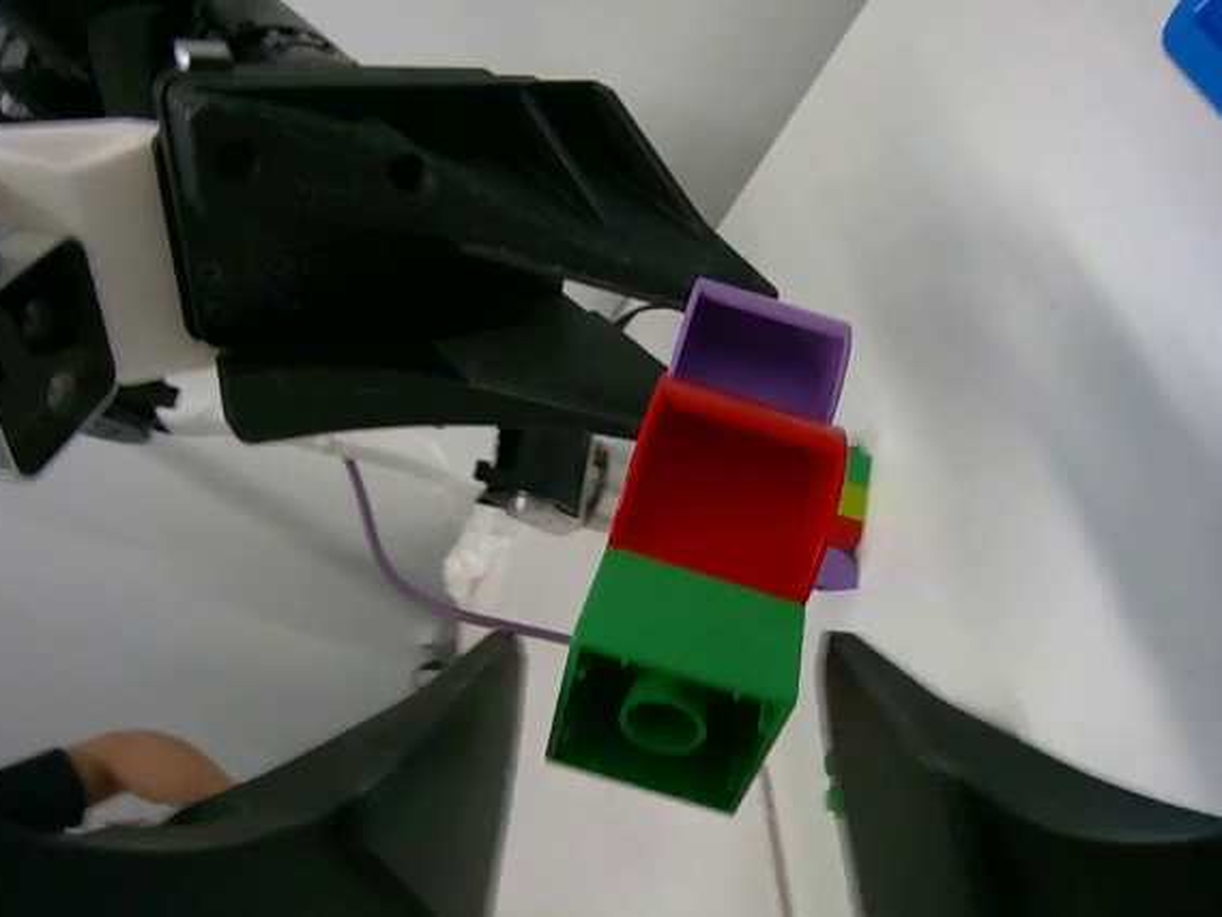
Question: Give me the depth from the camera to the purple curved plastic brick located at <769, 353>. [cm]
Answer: 16.2 cm

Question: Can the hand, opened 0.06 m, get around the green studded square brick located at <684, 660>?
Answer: yes

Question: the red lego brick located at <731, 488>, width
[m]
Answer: 0.032 m

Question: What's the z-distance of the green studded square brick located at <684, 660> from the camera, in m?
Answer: 0.117 m

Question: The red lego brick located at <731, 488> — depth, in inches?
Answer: 5.2 in

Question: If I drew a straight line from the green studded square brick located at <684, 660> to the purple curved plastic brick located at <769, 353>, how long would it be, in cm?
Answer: 7.1 cm

